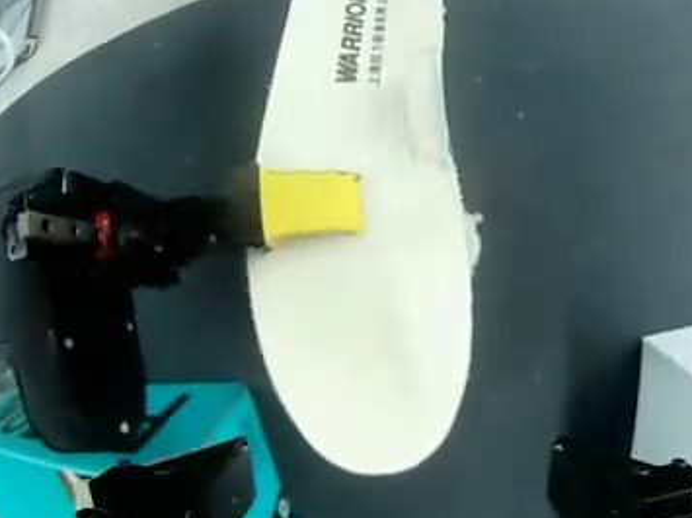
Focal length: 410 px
In this image, the spot at (160, 184) is behind the insole at (365, 335) by roughly 8.2 inches.
The spot at (599, 28) has a depth from the camera of 10.7 inches.
The spot at (535, 36) sits 11.2 inches from the camera.
The spot at (174, 361) is at a depth of 15.1 inches.
The spot at (593, 238) sits 12.0 inches from the camera.
The z-distance from the camera to the spot at (527, 460) is 13.7 inches.
